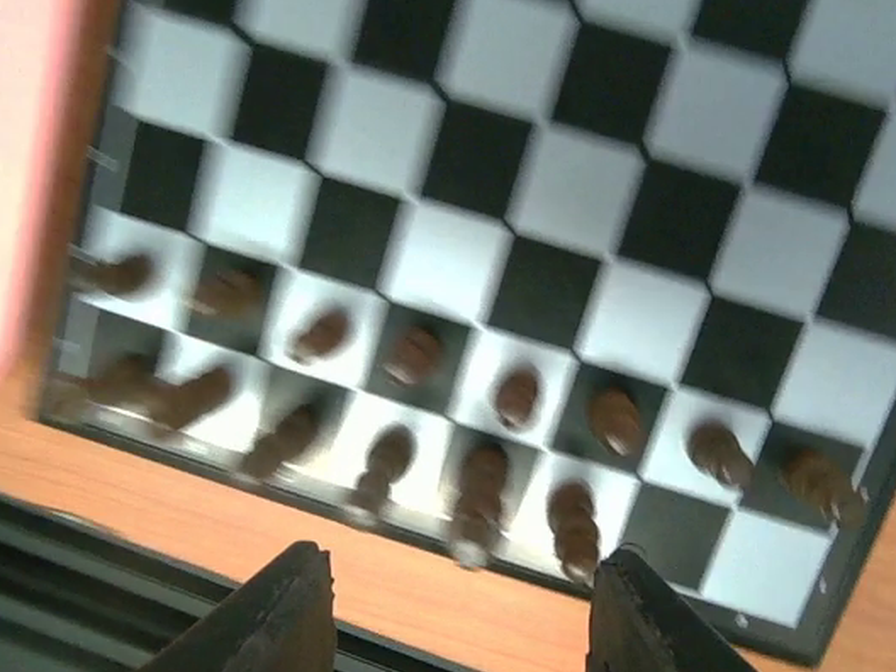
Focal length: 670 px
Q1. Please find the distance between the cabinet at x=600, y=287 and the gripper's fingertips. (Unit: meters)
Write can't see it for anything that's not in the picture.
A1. can't see it

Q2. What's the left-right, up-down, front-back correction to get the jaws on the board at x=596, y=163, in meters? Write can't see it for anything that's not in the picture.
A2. Move the gripper 0.037 meters right, 0.036 meters up and 0.131 meters forward.

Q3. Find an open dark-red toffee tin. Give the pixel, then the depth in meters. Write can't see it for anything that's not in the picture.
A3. can't see it

